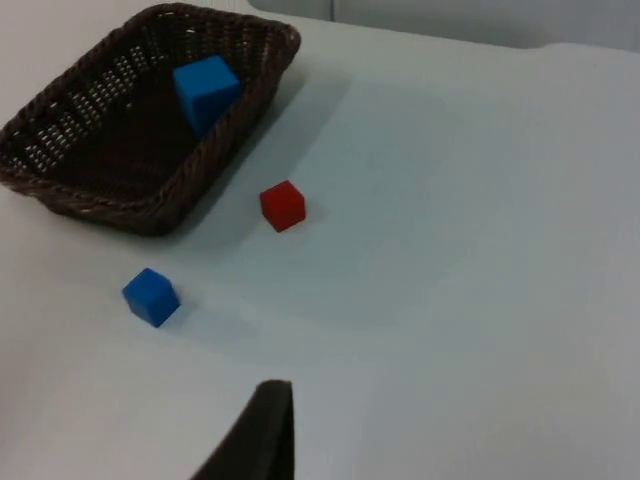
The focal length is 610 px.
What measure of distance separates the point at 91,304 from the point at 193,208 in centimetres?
12.4

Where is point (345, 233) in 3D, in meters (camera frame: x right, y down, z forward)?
(0.023, -0.021, 0.529)

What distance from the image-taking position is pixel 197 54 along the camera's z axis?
2.237ft

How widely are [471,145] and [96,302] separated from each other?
0.372m

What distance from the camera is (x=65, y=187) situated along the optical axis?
494mm

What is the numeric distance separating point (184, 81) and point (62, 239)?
0.184 m

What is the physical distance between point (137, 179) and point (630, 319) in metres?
0.436

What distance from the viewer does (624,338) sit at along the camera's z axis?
444mm

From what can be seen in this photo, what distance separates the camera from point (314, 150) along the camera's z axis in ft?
1.985

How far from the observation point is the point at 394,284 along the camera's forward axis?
48.9cm

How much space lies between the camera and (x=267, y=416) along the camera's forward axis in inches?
3.85

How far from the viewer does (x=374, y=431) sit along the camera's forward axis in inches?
16.10

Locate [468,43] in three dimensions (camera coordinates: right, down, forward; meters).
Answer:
(0.174, -0.249, 0.713)

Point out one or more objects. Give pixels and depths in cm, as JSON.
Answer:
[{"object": "basket", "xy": [101, 200], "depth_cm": 48.1}, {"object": "red block", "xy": [282, 205], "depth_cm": 51.8}]

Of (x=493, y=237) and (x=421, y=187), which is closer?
(x=493, y=237)

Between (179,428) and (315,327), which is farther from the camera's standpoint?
(315,327)

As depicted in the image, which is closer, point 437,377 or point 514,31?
point 437,377

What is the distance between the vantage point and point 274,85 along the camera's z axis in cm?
59.9
